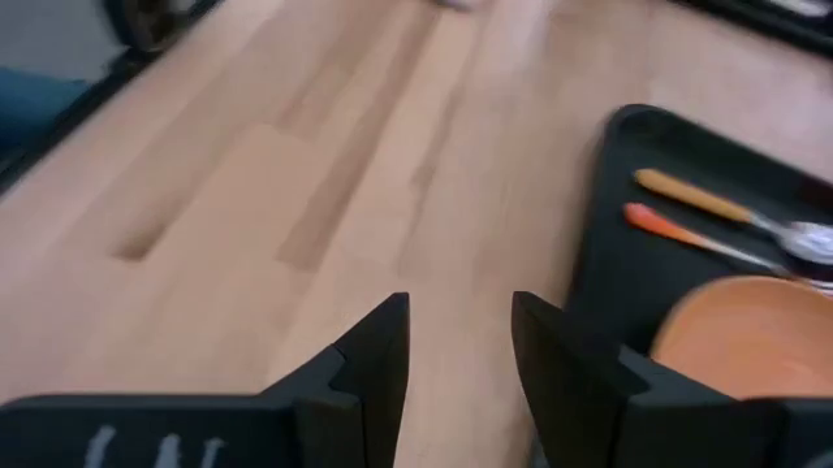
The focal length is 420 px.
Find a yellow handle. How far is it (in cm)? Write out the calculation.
Pixel: (652, 180)
Edge pixels: (637, 173), (751, 220)
Size in the image = sqrt((751 - 637)**2 + (220 - 173)**2) = 123 px
Actual size ~ 10.3 cm
Distance from the camera = focal length * actual size / size in the image = 420 * 10.3 / 123 = 35.2 cm
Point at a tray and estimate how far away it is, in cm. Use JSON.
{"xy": [638, 272], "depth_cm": 30.9}
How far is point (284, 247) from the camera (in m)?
0.262
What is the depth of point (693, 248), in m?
0.334
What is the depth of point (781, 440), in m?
0.036
